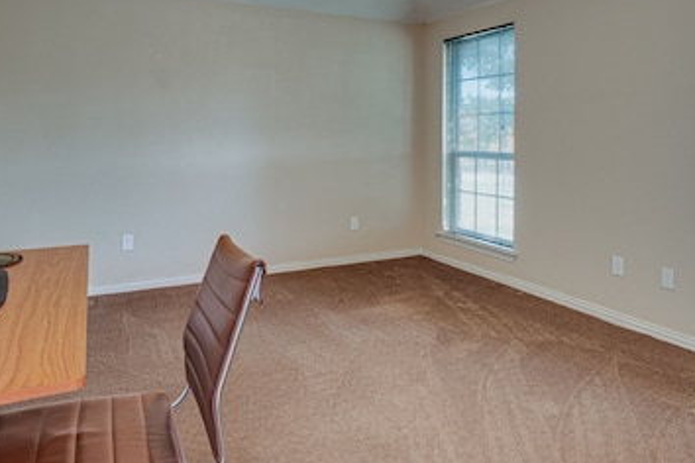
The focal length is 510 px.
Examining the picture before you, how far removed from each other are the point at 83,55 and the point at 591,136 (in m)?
3.68

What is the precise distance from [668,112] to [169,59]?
350 cm

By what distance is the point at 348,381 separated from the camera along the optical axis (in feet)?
8.86

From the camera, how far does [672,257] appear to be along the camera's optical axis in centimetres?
314

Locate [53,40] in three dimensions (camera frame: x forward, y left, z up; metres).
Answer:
(3.49, 2.12, 1.39)

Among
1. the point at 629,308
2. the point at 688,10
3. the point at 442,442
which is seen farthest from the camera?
the point at 629,308

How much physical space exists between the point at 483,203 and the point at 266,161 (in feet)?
6.41

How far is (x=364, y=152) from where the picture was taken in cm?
487

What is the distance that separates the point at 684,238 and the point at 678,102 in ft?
2.60

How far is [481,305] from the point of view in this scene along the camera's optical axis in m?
3.81

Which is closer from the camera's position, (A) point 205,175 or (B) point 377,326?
(B) point 377,326

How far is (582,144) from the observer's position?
354 centimetres

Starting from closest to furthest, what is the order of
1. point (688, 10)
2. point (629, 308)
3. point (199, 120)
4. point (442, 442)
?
point (442, 442)
point (688, 10)
point (629, 308)
point (199, 120)

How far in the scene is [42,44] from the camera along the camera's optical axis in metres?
3.46

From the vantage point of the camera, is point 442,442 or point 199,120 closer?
point 442,442

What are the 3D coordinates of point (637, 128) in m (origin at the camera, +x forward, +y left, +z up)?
(3.20, -1.82, 0.67)

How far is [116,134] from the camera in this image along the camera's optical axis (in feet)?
12.5

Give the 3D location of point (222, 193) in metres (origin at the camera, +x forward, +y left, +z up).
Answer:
(4.27, 1.05, 0.35)

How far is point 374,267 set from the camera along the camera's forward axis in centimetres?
481

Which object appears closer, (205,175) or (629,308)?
(629,308)

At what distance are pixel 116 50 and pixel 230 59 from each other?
0.88 meters

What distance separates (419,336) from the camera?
3.26 metres

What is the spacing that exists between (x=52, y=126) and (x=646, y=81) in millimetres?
4021
